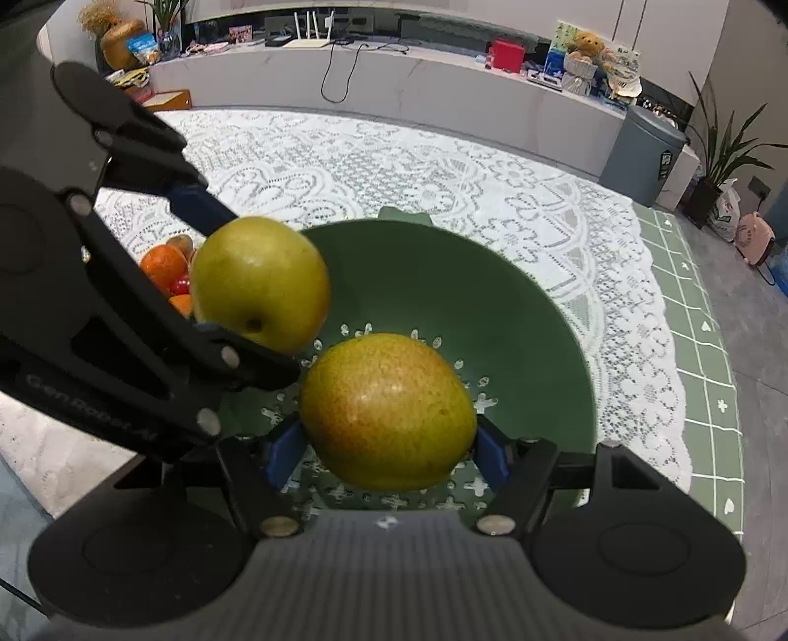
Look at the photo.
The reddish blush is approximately 53 mm in width.
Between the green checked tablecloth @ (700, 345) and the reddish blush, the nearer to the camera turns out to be the reddish blush.
